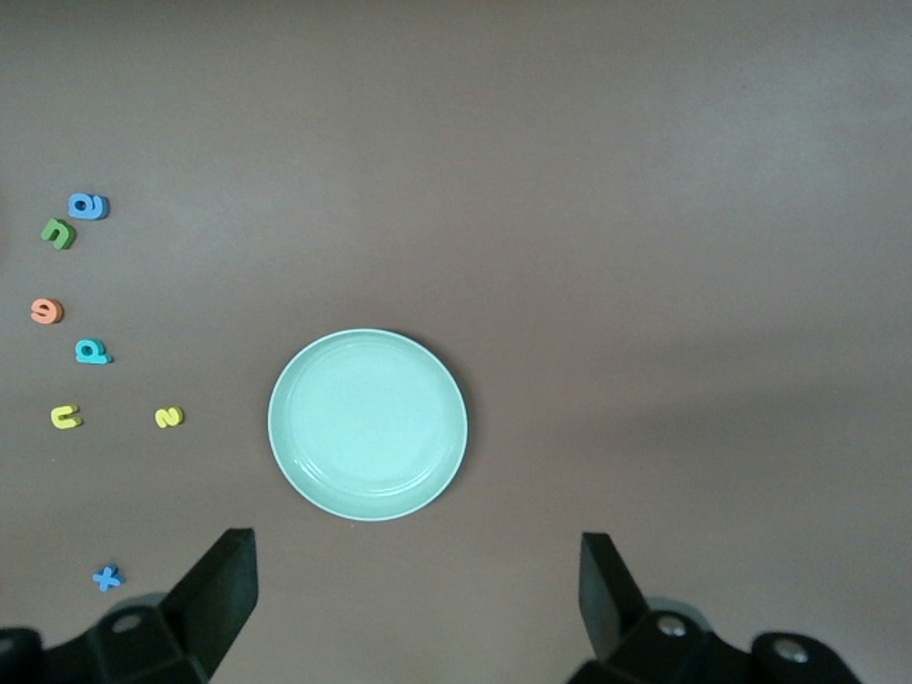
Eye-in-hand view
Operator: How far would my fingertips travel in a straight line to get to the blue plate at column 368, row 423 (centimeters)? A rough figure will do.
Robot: I'd put it at 41 centimeters.
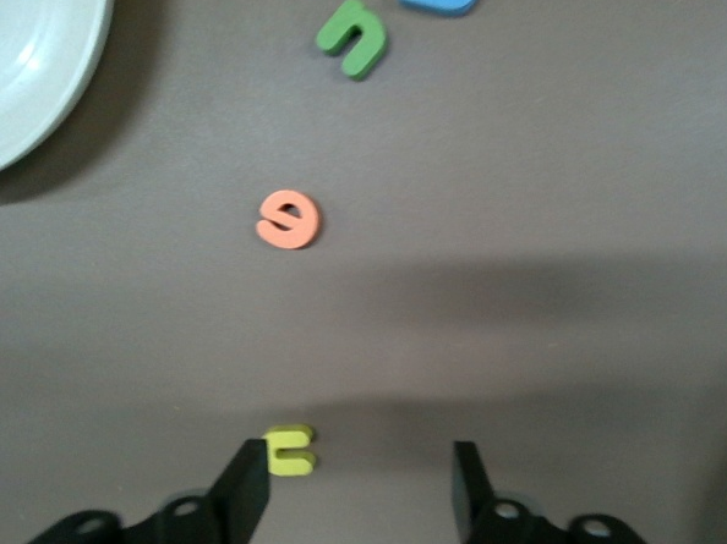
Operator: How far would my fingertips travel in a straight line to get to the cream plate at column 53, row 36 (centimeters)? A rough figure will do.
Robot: I'd put it at 21 centimeters.
